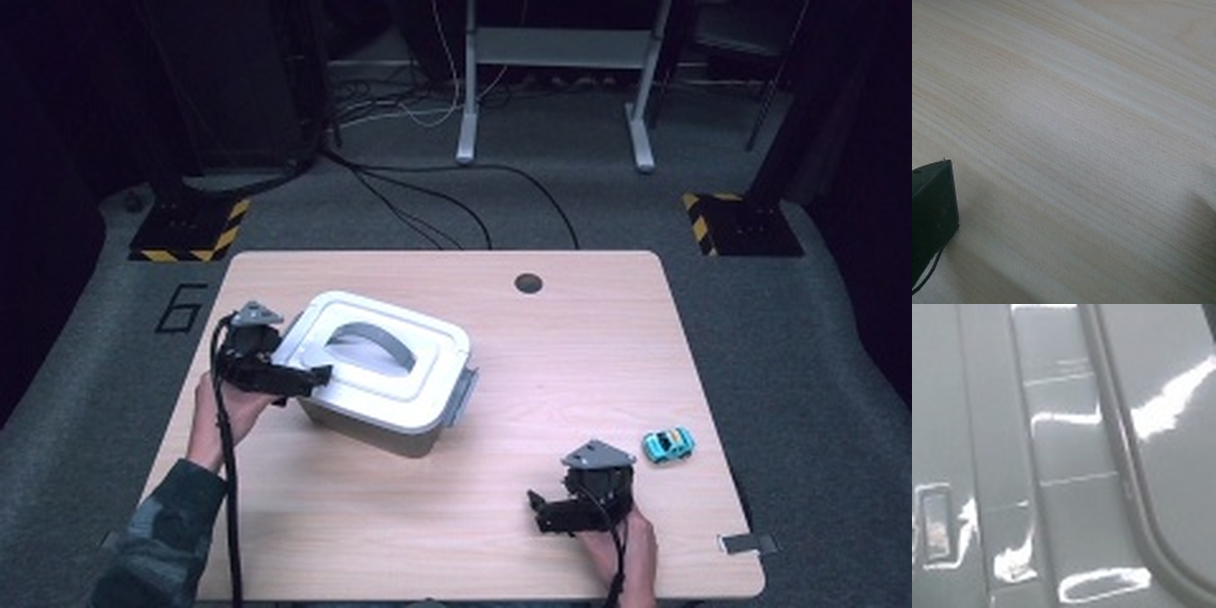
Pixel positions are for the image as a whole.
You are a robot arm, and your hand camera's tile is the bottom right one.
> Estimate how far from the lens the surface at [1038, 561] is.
9.2 cm
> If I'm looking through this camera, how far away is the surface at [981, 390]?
10.5 cm
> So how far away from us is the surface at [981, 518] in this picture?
9.5 cm
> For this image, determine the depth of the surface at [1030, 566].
9.2 cm
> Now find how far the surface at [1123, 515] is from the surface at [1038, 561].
1.6 cm
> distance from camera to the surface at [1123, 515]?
9.7 cm
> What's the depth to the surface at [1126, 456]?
10.0 cm
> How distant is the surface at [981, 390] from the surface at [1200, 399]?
3.7 cm
